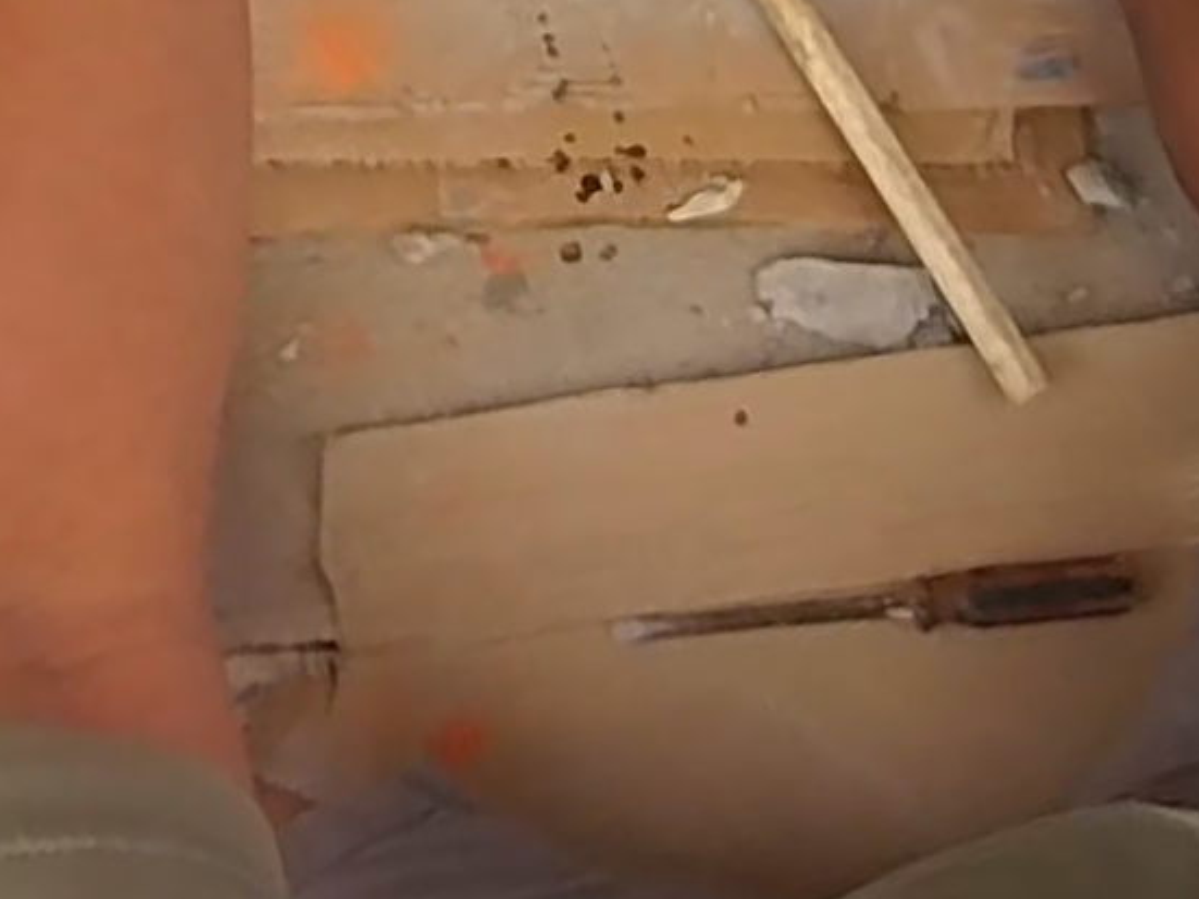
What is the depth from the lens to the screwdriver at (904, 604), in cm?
68.1
